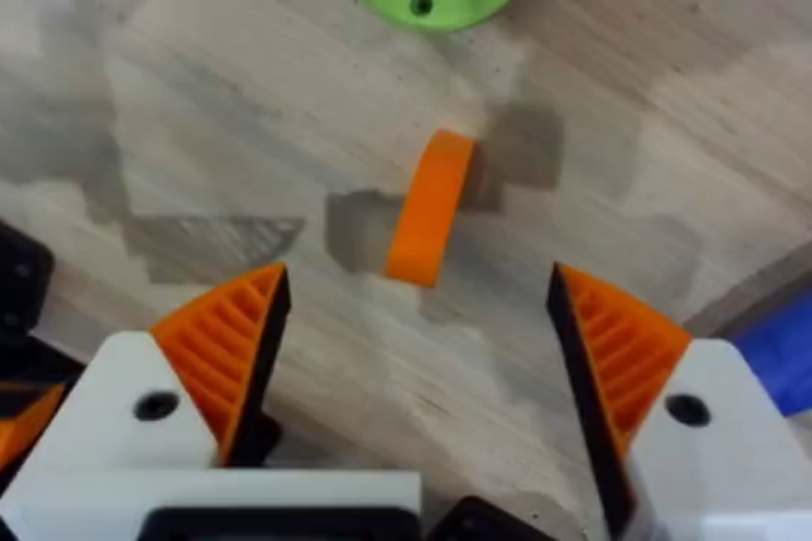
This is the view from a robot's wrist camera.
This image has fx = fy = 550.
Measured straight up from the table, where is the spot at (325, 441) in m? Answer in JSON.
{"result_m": 0.000}
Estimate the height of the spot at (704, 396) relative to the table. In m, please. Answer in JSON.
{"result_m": 0.190}
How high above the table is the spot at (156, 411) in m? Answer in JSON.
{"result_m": 0.205}
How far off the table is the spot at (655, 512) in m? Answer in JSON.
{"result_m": 0.213}
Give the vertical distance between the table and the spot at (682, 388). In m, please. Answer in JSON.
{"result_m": 0.189}
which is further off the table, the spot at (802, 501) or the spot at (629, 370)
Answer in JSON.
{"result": "spot at (802, 501)"}
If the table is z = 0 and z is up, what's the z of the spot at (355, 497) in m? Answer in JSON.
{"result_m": 0.222}
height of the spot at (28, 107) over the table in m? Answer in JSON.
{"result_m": 0.000}
